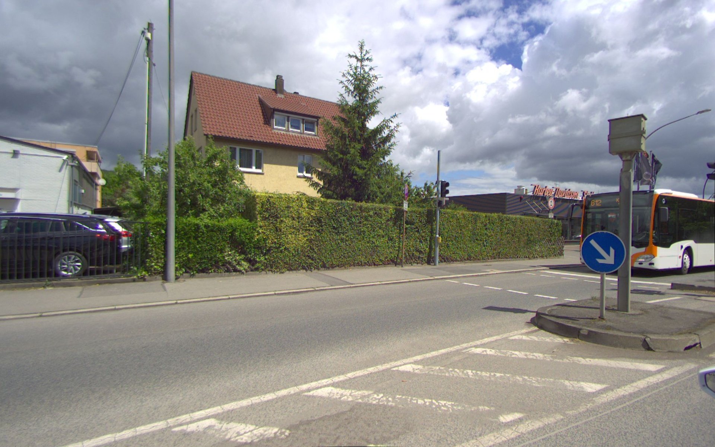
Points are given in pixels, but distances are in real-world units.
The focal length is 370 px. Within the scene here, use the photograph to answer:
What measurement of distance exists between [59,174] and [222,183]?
67.0 feet

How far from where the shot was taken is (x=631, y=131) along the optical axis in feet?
18.5

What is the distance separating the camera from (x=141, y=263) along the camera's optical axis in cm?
909

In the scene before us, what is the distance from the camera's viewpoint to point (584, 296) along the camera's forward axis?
7.08 meters

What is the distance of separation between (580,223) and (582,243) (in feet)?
34.0

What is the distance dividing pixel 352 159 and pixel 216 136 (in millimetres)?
10529

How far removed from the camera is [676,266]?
13624mm

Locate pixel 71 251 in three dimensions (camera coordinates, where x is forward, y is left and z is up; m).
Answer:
(8.35, 6.57, -0.56)

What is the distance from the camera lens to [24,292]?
703cm

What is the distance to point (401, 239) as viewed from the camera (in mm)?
13136

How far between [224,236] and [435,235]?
7679 mm

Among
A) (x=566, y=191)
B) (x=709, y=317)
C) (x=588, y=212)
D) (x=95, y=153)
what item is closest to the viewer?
(x=709, y=317)

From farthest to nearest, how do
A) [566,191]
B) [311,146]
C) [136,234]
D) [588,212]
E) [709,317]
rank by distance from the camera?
[566,191], [311,146], [588,212], [136,234], [709,317]

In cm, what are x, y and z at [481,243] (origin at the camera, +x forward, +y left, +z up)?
(1605, -532, -71)

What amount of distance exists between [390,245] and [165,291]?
7.44 metres

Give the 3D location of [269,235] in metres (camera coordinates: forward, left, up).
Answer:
(10.49, 2.61, -0.26)

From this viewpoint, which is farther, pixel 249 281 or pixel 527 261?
pixel 527 261

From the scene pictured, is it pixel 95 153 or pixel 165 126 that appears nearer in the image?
pixel 165 126

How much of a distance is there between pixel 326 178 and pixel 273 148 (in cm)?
856

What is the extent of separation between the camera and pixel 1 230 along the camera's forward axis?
809 cm

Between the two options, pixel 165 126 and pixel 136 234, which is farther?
pixel 136 234

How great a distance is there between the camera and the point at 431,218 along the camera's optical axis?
14.2m

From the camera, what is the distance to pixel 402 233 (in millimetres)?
13223
